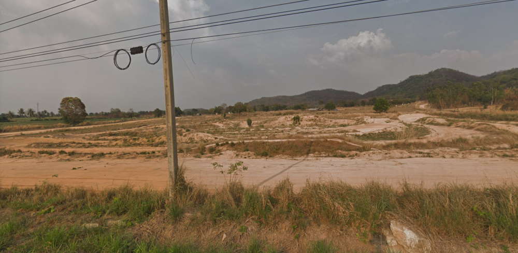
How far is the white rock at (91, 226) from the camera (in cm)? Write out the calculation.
Endpoints: (82, 226), (99, 224)
Actual size ≈ 41.0 cm
Apparent size = √((99 - 82)² + (226 - 224)²) = 17 px
Focal length ≈ 220 px
Depth = focal length × actual size / apparent size = 220 × 41.0 / 17 = 530.6 cm
